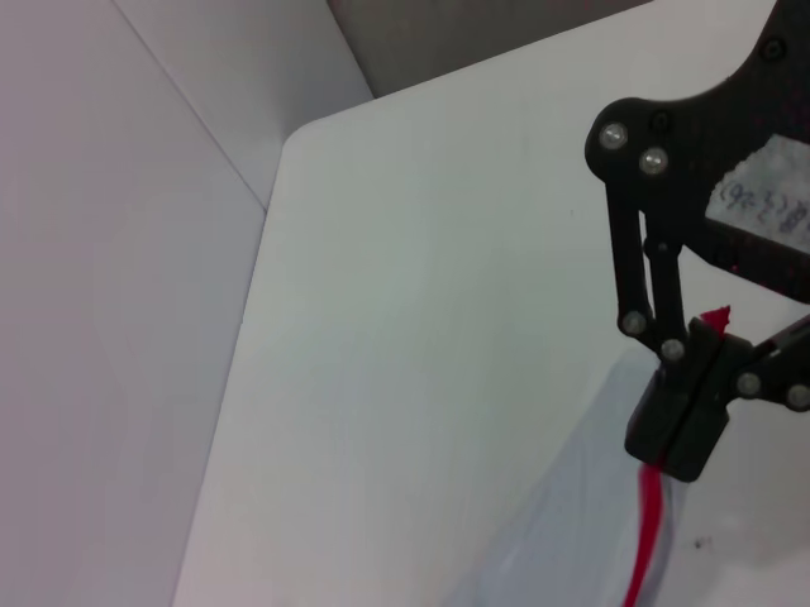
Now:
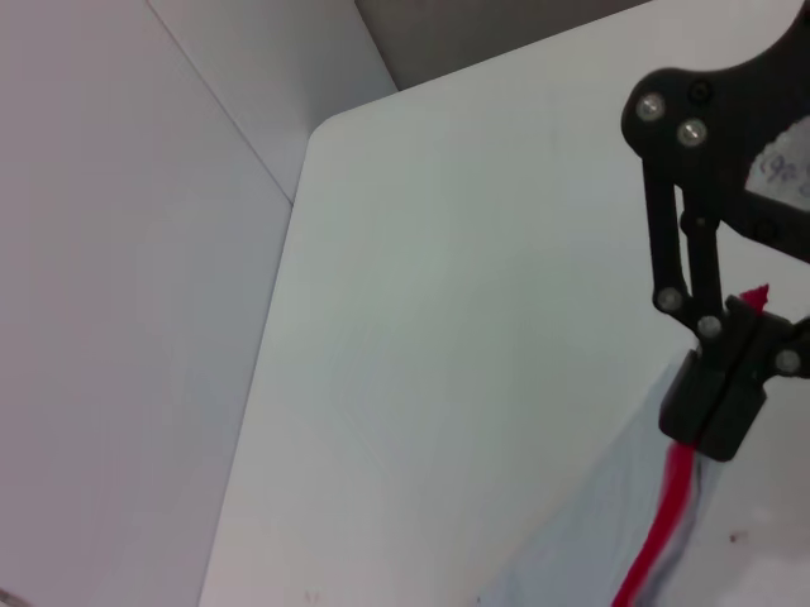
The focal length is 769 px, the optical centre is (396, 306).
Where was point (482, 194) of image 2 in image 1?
[456, 202]
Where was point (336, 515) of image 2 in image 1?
[308, 525]
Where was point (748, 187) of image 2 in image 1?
[708, 214]
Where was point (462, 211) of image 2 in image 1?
[436, 219]
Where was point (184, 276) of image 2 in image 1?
[155, 284]
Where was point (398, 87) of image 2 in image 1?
[374, 94]
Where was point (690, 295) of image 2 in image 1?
[653, 318]
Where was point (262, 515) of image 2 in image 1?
[234, 526]
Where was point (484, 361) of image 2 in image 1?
[457, 369]
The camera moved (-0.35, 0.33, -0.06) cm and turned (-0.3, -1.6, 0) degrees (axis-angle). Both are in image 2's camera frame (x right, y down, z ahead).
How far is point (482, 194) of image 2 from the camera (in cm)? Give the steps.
In image 1: (456, 202)
Lens distortion: small
With the camera's turn undone = (456, 202) rotated by (0.3, 1.6, 0) degrees = (478, 198)
Shift in x = 478 - 482 = -4 px, too small to triangulate
Estimated depth ≈ 58.5 cm
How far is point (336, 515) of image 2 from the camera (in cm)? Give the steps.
In image 1: (308, 525)
Lens distortion: small
With the camera's turn undone = (308, 525) rotated by (0.3, 1.6, 0) degrees = (330, 520)
Shift in x = 330 - 336 = -6 px, too small to triangulate
Estimated depth ≈ 46.3 cm
